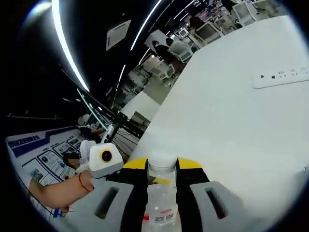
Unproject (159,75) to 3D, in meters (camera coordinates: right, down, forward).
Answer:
(-0.030, -1.149, 3.052)

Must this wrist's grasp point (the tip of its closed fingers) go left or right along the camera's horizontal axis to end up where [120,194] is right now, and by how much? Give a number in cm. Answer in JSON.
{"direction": "left", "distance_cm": 3.6}

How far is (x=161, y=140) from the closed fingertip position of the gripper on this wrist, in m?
0.21

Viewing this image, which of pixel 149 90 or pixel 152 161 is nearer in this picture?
pixel 152 161

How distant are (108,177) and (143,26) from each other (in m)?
5.39

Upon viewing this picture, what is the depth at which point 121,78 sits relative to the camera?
16.399 ft

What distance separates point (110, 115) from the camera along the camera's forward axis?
21.97 inches

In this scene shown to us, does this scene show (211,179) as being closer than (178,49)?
Yes

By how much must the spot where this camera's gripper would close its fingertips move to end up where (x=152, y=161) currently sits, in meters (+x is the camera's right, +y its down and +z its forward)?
(-0.019, -0.005, -0.031)

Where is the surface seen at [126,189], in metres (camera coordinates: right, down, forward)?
(-0.022, 0.050, 0.050)

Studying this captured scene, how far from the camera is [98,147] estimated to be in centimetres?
15.4

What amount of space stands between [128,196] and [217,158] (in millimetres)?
164

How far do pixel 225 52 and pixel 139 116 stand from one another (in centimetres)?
168.6

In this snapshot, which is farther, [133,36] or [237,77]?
[133,36]

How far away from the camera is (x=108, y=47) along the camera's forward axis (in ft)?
8.02

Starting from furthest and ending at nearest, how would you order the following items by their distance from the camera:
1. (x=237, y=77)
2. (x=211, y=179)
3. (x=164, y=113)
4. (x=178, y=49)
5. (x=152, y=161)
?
1. (x=178, y=49)
2. (x=164, y=113)
3. (x=237, y=77)
4. (x=211, y=179)
5. (x=152, y=161)

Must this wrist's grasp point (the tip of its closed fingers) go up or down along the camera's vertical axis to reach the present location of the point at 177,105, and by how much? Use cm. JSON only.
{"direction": "up", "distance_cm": 8.2}

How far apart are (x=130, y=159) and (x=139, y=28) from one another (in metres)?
5.10

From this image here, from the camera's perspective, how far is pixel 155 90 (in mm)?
4503

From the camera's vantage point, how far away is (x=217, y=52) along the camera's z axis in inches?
15.45

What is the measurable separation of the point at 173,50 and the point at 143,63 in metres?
2.85

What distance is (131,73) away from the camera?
197.29 inches

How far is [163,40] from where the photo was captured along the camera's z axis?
433.2cm

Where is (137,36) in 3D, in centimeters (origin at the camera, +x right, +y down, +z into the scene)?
(-106.6, -363.8, 381.5)

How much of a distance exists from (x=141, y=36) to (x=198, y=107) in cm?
576.5

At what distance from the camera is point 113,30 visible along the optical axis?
1899 millimetres

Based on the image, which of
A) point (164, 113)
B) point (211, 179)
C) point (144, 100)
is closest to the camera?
point (211, 179)
